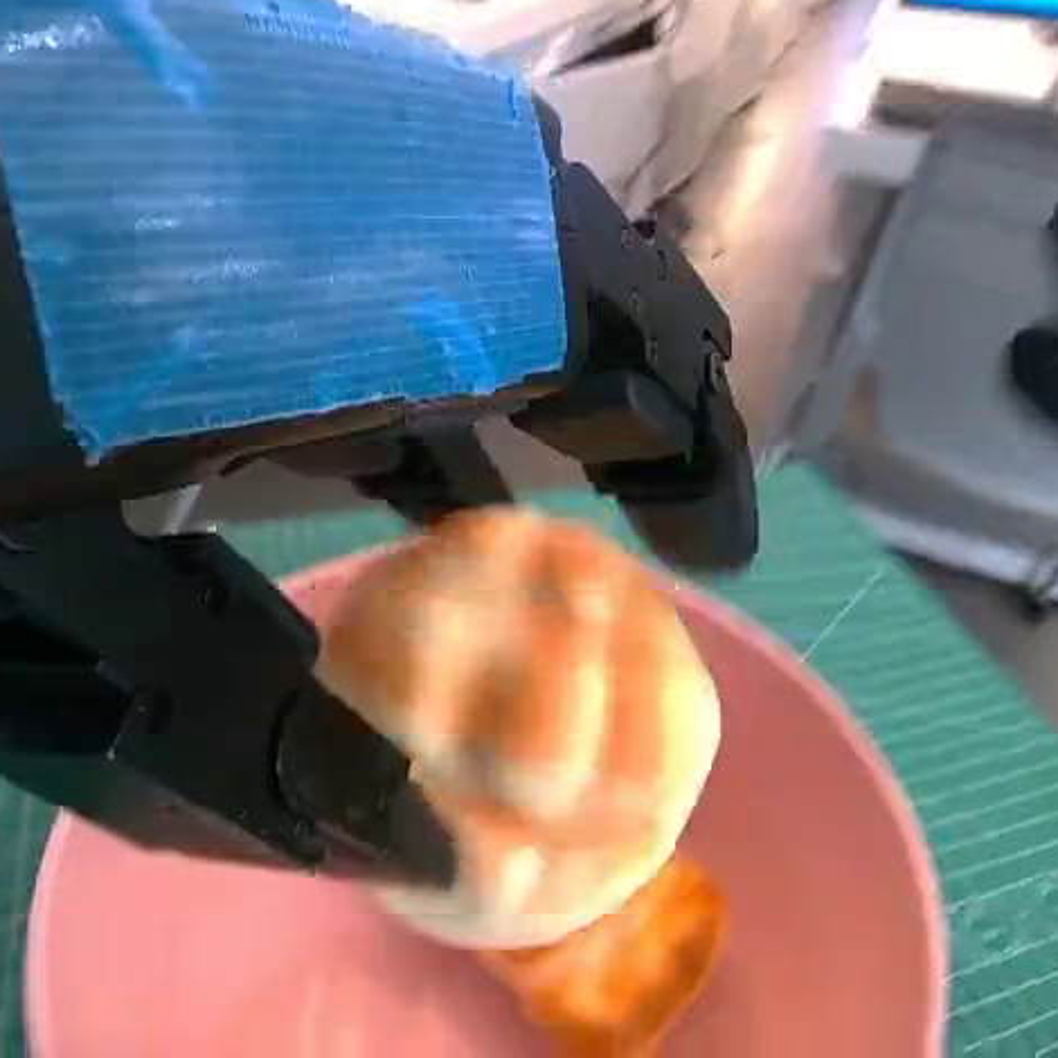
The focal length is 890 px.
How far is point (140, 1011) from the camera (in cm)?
18.4
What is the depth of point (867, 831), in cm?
23.4
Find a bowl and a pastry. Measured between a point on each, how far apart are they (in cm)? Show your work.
Bowl: pixel (838, 858), depth ≈ 23.9 cm
Pastry: pixel (624, 978), depth ≈ 23.2 cm
Offset in the image plane ≈ 6.5 cm
Depth offset = 23.9 − 23.2 = 0.7 cm
Straight-line distance = √(offset in the image plane² + depth offset²) = √(6.5² + 0.7²) = 6.5 cm
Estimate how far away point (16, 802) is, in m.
0.30
